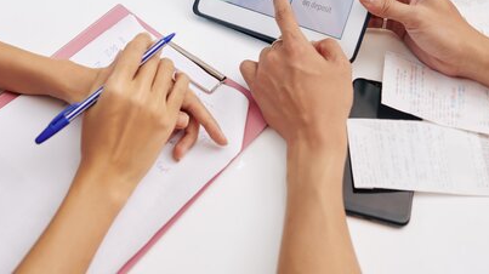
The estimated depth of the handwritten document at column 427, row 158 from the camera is 86.5 centimetres.
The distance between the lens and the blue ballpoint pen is 84.9 centimetres.
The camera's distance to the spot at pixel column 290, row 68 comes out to 88.4 centimetres.
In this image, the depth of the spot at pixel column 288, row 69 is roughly 88.4 centimetres.
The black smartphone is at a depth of 84.3 centimetres.
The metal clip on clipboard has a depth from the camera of 91.9 centimetres.
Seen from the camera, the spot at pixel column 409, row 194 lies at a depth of 84.4 centimetres.
